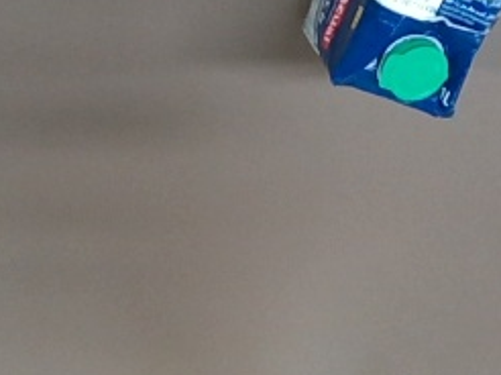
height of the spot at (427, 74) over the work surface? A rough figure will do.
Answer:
The spot at (427, 74) is 8 in above the work surface.
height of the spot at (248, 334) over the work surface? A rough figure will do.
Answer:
The spot at (248, 334) is 0 in above the work surface.
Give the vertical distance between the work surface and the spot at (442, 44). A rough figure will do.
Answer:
The spot at (442, 44) is 8 in above the work surface.
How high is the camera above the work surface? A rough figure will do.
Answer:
The camera is 23 in above the work surface.
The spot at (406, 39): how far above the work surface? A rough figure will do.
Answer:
The spot at (406, 39) is 8 in above the work surface.
